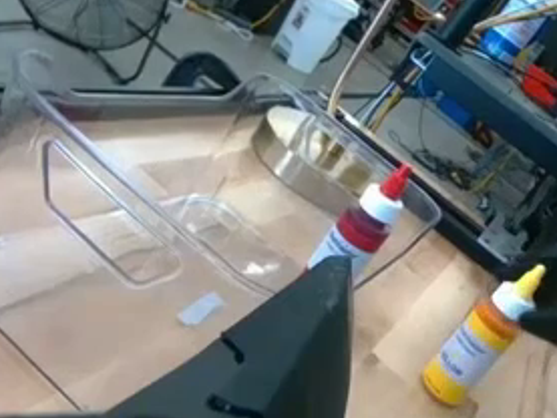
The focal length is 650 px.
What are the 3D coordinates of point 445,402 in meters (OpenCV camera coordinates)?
(0.110, 0.128, 0.421)

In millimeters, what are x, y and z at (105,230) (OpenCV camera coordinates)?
(-71, 8, 297)

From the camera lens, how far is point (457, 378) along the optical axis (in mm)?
426

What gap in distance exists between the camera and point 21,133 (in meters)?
0.284

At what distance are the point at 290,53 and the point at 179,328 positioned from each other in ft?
9.719

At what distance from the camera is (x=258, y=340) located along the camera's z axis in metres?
0.076

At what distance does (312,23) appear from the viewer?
3.073 metres

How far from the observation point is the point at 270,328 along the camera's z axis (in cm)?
7.9

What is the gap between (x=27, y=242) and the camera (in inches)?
12.18

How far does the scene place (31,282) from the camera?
31.4cm

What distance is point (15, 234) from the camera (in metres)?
0.313

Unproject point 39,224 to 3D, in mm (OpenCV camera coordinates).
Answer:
(-99, 6, 304)

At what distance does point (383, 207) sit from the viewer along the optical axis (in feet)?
1.354
